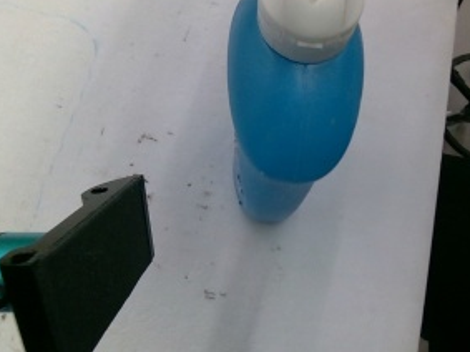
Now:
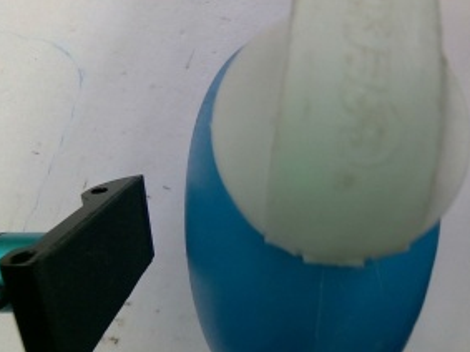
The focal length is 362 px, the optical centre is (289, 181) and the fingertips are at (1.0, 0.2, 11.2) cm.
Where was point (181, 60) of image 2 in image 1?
[179, 35]
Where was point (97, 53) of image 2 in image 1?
[109, 28]
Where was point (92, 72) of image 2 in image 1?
[105, 42]
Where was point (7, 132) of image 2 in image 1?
[33, 89]
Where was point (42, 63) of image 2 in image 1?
[62, 35]
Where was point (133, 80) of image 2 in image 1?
[140, 50]
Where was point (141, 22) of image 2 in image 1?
[146, 4]
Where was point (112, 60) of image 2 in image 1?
[122, 34]
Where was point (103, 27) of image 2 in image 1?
[114, 7]
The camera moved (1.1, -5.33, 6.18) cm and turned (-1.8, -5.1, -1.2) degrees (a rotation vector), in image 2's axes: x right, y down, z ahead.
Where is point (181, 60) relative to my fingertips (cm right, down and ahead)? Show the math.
Match in image 1: (179, 35)
Lens distortion: small
Corrected for the turn = (179, 35) rotated by (1.8, 5.1, 1.2) degrees = (215, 23)
Disparity in y = 23 - 60 = -37 px
Pixels from centre = 23 - 181 = -158 px
Depth = (focal length × move down - pixels from centre × move ahead) / disparity = (362 × (-5.33) - (-158) × 6.18) / (-37) = (-1929.46 - (-976.44)) / (-37) = -953.02 / (-37) = 25.8 cm
Right of the camera = (x - centre x) × depth / focal length = (181 - 289) × 25.8 / 362 = -7.7 cm
Down from the camera = (y - centre y) × depth / focal length = (60 - 181) × 25.8 / 362 = -8.6 cm
Offset = (right, down, depth) - fingertips = (-7.7, -8.6, 25.8) - (1.0, 0.2, 11.2) = (-8.7, -8.8, 14.6) cm
If I closed now, would that point be between the fingertips? no
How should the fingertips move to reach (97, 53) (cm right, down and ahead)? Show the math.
Match in image 1: (109, 28)
Lens distortion: small
Corrected for the turn = (109, 28) rotated by (1.8, 5.1, 1.2) degrees = (149, 17)
Disparity in x = 149 - 97 = 52 px
Pixels from centre = 149 - 289 = -140 px
Depth = (focal length × move right - pixels from centre × move ahead) / disparity = (362 × 1.1 - (-140) × 6.18) / 52 = (398.2 - (-865.2)) / 52 = 1263.4 / 52 = 24.3 cm
Right of the camera ≈ -13.1 cm
Down from the camera ≈ -8.6 cm
Offset = (right, down, depth) - fingertips = (-13.1, -8.6, 24.3) - (1.0, 0.2, 11.2) = (-14.1, -8.8, 13.1) cm
If I closed now, would that point be between the fingertips? no
